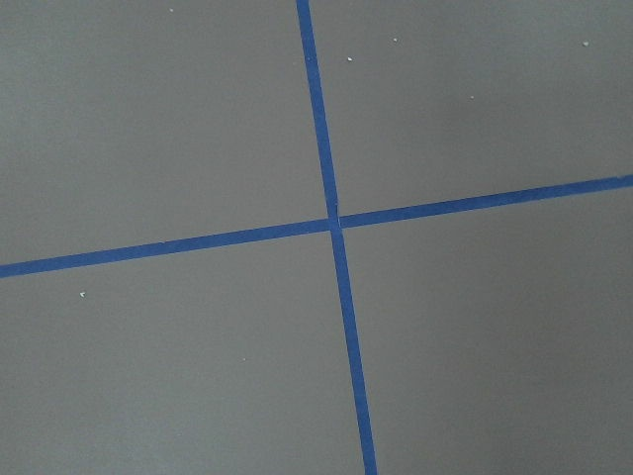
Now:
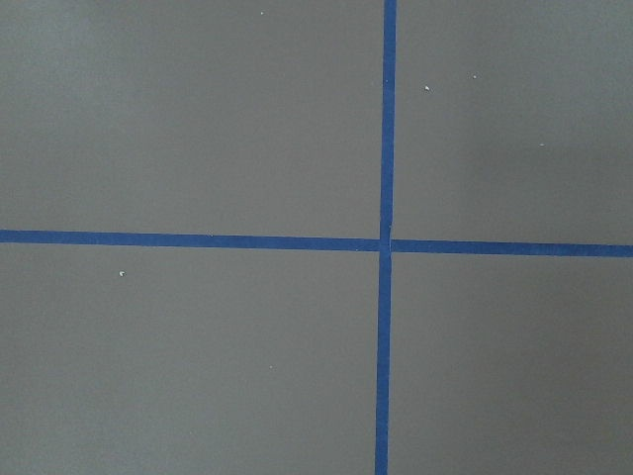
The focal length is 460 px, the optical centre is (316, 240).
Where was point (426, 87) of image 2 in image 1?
[349, 58]
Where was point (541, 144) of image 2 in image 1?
[472, 97]
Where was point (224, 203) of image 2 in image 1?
[169, 208]
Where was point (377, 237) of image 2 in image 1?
[325, 216]
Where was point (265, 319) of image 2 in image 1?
[230, 314]
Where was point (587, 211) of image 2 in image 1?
[526, 156]
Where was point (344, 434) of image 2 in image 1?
[325, 410]
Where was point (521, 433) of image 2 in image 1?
[494, 381]
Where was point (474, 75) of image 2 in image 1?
[395, 39]
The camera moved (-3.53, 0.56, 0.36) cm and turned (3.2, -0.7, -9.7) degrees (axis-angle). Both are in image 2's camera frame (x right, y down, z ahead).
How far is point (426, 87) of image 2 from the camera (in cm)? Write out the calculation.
Match in image 1: (349, 58)
Lens distortion: small
With the camera's turn undone = (349, 58) rotated by (-3.2, 0.7, 9.7) degrees = (381, 95)
Disparity in x = 381 − 426 = -45 px
Pixels from centre = 381 − 316 = 65 px
Depth = (focal length × move right − pixels from centre × move ahead) / disparity = (460 × (-3.53) − 65 × 0.36) / (-45) = (-1623.8 − 23.4) / (-45) = -1647.2 / (-45) = 36.6 cm
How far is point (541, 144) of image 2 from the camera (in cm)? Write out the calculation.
Match in image 1: (472, 97)
Lens distortion: small
With the camera's turn undone = (472, 97) rotated by (-3.2, 0.7, 9.7) degrees = (496, 152)
Disparity in x = 496 − 541 = -45 px
Pixels from centre = 496 − 316 = 180 px
Depth = (focal length × move right − pixels from centre × move ahead) / disparity = (460 × (-3.53) − 180 × 0.36) / (-45) = (-1623.8 − 64.8) / (-45) = -1688.6 / (-45) = 37.5 cm
